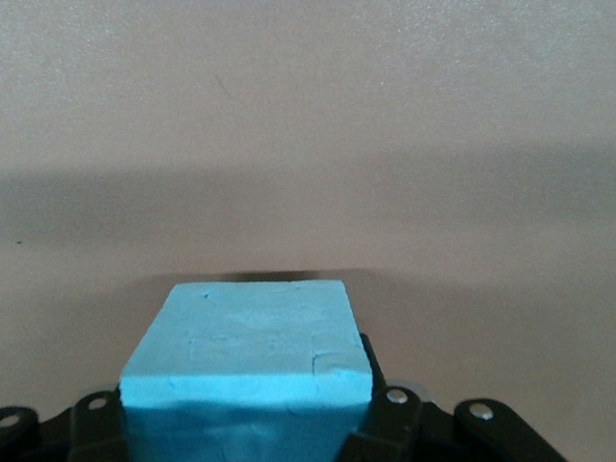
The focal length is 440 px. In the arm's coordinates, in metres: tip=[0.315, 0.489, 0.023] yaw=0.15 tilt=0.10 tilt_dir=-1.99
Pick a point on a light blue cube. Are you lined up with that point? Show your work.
Light blue cube: pixel (245, 378)
Where the gripper would land: (266, 317)
Offset right in the picture ≈ 0.003 m
Offset up in the picture ≈ 0.026 m, after correcting for the viewing angle (in raw pixels, the point is below the landing spot)
Picture right, in the arm's axes = (cos(yaw), sin(yaw)) = (cos(0.15), sin(0.15)) = (0.989, 0.149)
Picture up, in the arm's axes = (-sin(yaw), cos(yaw)) = (-0.149, 0.989)
Move = offset right × picture right + offset up × picture up = 0.003 × (0.989, 0.149) + 0.026 × (-0.149, 0.989) = (-0.001, 0.026) m
New position = tip + move = (0.315, 0.489) + (-0.001, 0.026) = (0.314, 0.515) m
Length of the move = √((-0.001)² + 0.026²) = 0.026 m
Lined up (within 0.02 m)? 0.026 ≥ 0.02, so no
